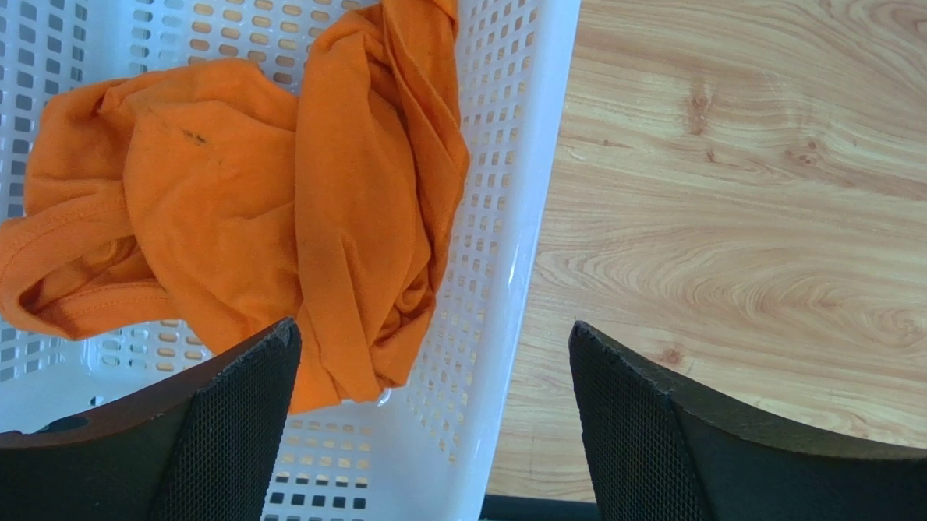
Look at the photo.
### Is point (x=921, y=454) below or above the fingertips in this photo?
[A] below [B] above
A

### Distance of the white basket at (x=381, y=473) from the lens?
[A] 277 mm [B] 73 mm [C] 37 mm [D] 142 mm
A

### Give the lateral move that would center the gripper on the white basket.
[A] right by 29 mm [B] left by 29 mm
B

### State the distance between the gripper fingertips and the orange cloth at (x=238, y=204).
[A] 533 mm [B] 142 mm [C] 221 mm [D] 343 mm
B

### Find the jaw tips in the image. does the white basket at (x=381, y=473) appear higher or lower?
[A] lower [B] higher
A

